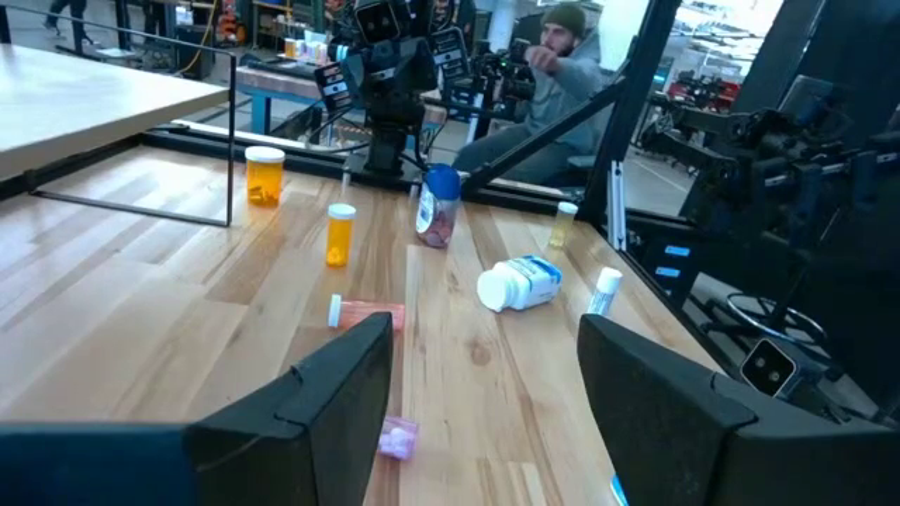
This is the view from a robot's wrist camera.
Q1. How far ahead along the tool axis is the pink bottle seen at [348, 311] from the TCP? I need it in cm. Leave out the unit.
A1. 26.8

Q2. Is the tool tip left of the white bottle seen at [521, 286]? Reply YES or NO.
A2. YES.

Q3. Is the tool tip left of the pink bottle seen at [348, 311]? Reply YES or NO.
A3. NO.

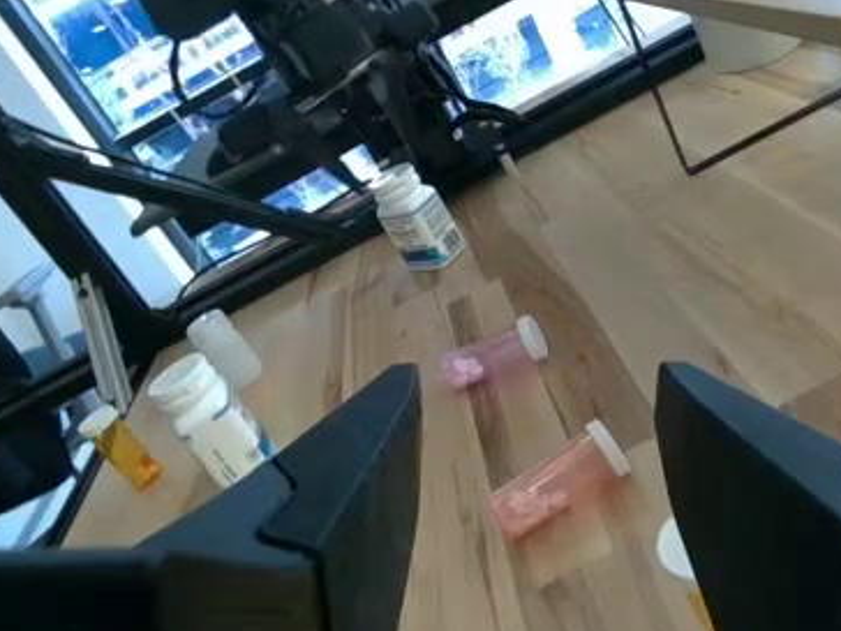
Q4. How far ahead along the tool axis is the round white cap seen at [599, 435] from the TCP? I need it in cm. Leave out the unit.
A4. 19.3

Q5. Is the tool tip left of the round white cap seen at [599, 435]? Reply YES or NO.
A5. YES.

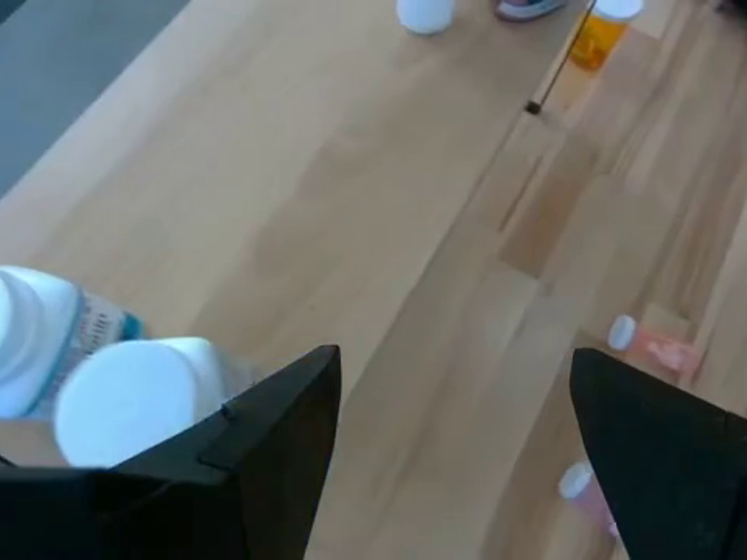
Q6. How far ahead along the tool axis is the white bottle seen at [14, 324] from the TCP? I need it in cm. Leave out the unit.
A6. 4.0

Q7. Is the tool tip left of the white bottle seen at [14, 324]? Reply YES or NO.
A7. NO.

